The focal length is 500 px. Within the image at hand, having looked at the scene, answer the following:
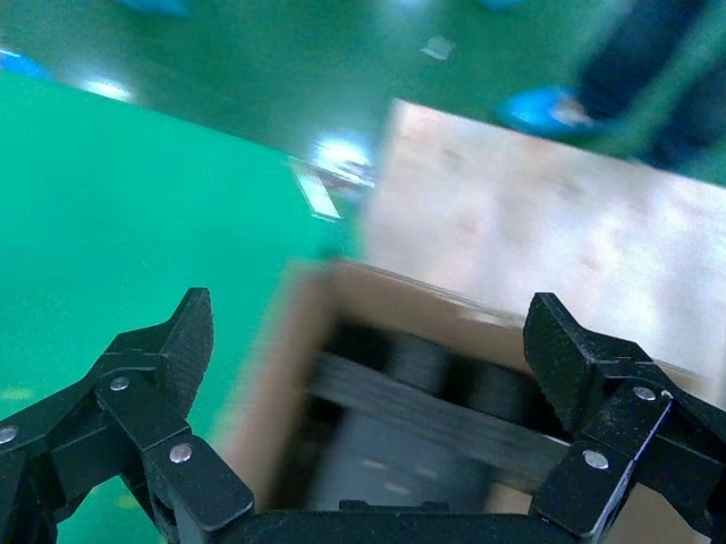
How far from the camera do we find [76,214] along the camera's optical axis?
0.572 metres

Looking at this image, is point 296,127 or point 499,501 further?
point 296,127

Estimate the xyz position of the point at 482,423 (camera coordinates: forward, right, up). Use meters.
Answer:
(0.441, 0.106, -0.134)

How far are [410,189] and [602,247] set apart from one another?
463 millimetres

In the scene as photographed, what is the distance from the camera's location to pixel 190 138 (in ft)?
1.923

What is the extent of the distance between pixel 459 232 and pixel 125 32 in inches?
49.23

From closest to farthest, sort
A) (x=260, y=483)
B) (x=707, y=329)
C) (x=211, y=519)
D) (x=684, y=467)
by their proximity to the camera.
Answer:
(x=211, y=519), (x=684, y=467), (x=260, y=483), (x=707, y=329)

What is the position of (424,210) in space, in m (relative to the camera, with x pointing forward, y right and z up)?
(1.188, 0.145, 0.147)

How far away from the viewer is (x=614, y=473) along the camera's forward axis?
0.274 feet

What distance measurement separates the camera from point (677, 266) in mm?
1155

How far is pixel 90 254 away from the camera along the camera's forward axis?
0.563 meters

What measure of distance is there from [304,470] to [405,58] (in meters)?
1.314

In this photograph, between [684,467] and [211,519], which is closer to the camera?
[211,519]

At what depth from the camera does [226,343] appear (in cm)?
53.9

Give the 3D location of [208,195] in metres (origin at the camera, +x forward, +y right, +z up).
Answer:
(0.570, -0.181, 0.089)

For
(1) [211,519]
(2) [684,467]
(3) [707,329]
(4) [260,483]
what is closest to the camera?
(1) [211,519]

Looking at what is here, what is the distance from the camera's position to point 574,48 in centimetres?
149.3

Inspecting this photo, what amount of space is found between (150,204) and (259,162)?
13.8cm

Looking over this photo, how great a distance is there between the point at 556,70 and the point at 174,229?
132.5 cm

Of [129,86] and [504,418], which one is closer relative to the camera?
[504,418]

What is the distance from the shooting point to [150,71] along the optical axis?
151.6cm

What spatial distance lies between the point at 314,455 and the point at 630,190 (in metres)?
1.037

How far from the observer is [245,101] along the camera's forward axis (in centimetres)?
148.6
